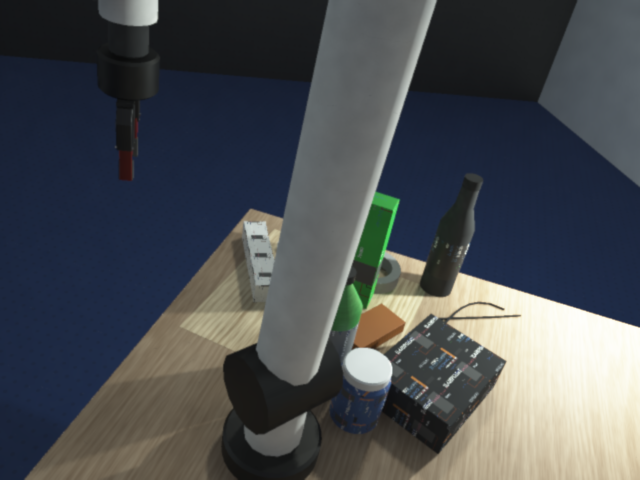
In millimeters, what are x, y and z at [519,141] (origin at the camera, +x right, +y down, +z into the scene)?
(1333, -658, 3847)

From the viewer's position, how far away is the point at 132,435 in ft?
2.352

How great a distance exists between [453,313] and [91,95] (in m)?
3.015

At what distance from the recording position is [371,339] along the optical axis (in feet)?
2.922

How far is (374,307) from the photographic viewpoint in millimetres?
953

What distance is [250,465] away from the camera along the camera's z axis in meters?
0.670

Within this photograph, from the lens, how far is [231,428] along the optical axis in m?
0.707

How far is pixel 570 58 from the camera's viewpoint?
4208mm

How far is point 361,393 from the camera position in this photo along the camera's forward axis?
72.1cm

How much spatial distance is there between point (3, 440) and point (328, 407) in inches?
46.38

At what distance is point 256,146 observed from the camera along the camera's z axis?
125.28 inches

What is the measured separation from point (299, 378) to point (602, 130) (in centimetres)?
389.6

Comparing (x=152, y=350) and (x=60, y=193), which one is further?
(x=60, y=193)

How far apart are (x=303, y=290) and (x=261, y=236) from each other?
0.528 m

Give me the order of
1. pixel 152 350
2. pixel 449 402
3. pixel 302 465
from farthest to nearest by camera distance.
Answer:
pixel 152 350, pixel 449 402, pixel 302 465

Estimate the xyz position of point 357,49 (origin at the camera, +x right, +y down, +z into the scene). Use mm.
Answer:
(25, -128, 387)

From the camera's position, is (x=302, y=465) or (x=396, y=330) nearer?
(x=302, y=465)
